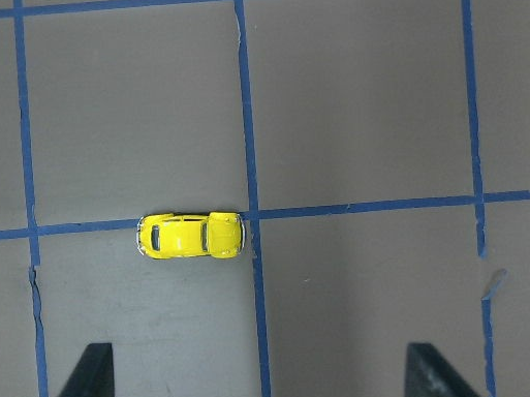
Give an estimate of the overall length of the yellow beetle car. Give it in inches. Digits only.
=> 4.4
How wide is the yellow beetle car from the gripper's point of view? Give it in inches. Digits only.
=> 1.6
